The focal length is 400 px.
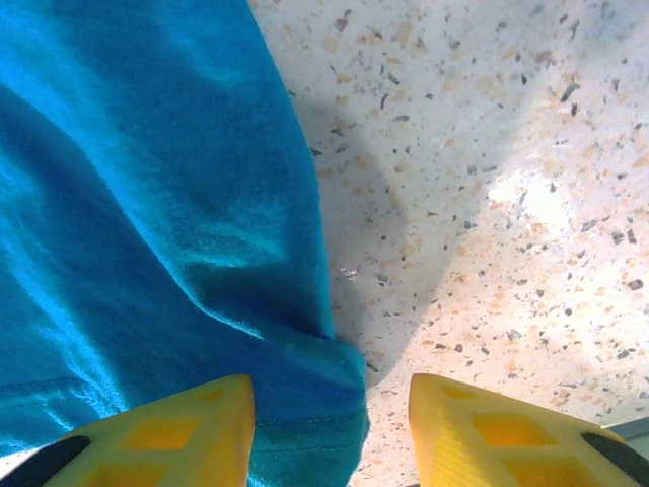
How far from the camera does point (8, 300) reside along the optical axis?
10.5cm

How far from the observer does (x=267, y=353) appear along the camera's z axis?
0.336 feet

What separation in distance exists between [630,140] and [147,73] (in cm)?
10.7

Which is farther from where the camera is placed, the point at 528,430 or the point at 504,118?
the point at 504,118

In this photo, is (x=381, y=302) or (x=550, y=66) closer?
(x=550, y=66)

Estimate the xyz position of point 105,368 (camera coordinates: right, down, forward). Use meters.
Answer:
(-0.059, 0.032, 0.105)

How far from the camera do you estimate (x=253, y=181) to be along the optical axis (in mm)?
88

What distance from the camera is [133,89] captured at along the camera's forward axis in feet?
0.267

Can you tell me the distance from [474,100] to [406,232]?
1.36 inches

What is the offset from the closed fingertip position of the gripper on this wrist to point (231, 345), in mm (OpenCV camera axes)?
(-26, -9, 11)

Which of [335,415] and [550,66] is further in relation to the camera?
[335,415]

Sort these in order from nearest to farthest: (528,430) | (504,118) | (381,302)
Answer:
(528,430), (504,118), (381,302)

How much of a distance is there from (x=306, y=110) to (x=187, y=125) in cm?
2.6

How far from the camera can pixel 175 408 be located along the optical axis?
7.4 cm

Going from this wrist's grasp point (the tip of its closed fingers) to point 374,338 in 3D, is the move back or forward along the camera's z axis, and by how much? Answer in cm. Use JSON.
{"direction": "forward", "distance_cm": 2.4}

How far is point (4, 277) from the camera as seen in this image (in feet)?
0.336

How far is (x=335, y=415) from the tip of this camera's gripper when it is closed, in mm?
17

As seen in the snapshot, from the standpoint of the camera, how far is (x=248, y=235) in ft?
0.304

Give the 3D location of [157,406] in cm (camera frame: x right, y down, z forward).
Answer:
(-3.2, 3.0, 7.4)

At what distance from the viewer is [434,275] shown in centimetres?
10.7

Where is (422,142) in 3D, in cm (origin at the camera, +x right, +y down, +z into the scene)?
(2.2, -2.4, 9.2)

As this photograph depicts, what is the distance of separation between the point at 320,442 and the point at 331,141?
3.14 inches

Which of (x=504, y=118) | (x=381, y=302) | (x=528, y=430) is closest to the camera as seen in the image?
(x=528, y=430)

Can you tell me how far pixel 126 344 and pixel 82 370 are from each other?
0.063 feet

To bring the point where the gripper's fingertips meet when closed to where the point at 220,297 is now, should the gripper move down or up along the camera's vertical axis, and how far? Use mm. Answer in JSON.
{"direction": "up", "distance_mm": 22}

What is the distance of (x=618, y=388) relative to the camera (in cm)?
12.0

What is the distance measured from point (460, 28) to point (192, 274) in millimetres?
81
